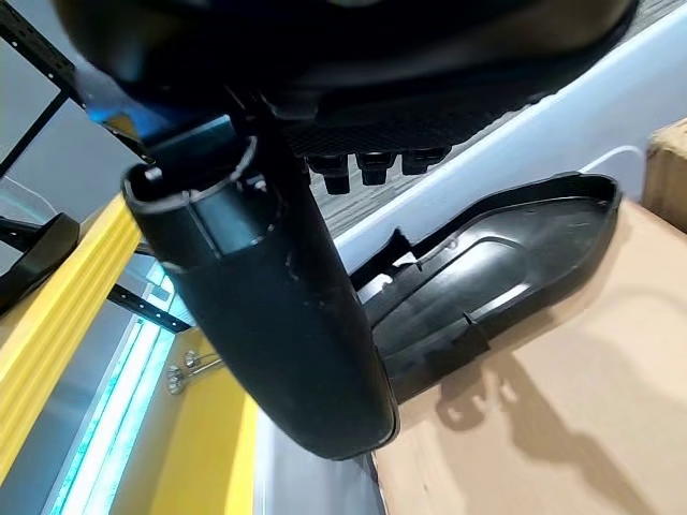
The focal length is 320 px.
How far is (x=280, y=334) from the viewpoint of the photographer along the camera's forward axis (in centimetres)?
6.4

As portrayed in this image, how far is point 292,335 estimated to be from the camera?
65 millimetres

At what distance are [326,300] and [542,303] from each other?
25.9 centimetres

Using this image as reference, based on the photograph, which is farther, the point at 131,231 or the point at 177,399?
the point at 177,399

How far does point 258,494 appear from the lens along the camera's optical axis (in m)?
0.217

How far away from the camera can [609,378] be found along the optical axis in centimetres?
22.4

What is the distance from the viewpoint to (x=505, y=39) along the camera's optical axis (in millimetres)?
43

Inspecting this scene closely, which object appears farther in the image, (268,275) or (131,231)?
(131,231)

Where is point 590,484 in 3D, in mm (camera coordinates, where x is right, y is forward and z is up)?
(151, 198, -134)

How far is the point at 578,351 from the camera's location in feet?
0.805

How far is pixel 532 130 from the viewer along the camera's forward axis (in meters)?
0.303

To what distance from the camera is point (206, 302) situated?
2.37 inches

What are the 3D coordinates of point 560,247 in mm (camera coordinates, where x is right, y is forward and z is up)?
(179, 270, 16)

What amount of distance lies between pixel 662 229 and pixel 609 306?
8.1cm

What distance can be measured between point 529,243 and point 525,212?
0.038 meters

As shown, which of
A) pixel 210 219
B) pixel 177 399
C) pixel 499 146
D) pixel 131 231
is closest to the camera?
pixel 210 219

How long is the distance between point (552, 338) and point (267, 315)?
274mm

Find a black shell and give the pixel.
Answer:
(494, 268)
